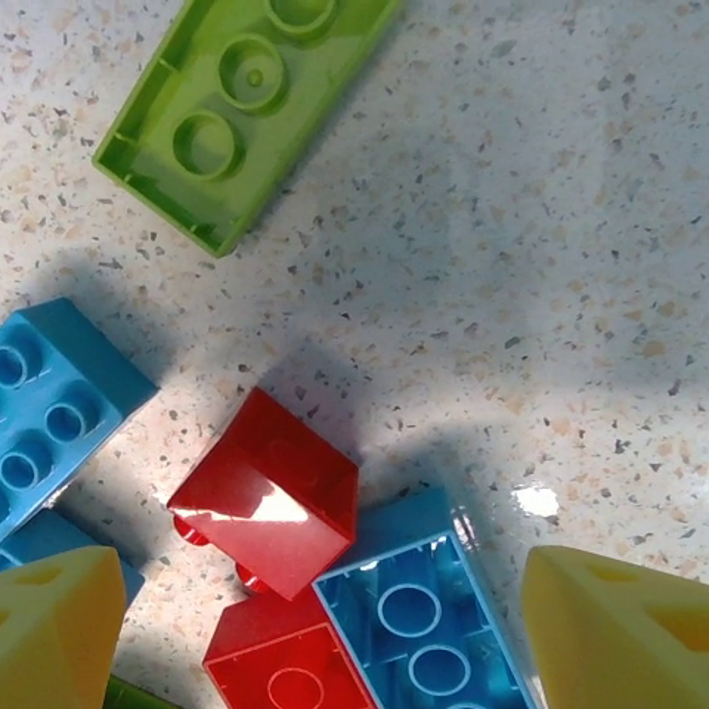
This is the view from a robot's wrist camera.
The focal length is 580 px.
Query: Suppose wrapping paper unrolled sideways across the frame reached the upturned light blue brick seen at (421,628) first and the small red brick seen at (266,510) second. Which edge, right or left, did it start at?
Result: right
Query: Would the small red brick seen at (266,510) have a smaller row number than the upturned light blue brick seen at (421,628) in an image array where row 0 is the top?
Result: yes
